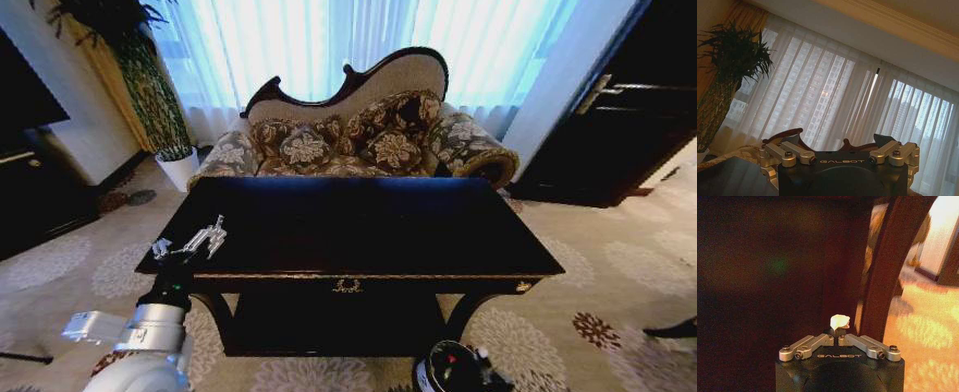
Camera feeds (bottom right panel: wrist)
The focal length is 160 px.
Check whether the spot at x=839, y=232 lies at a greater depth than the spot at x=913, y=225. yes
Compute the depth of the spot at x=918, y=207 in camera coordinates. Report lengths in cm. Just the number. 28.5
How far is the spot at x=837, y=234 from me, looking through this camera? Report lengths in cm. Just the number. 68.3
Is the spot at x=893, y=216 nearer than 20 cm to the camera or not? no
What's the depth to the spot at x=928, y=206? Report lengths in cm. Just the number. 28.5
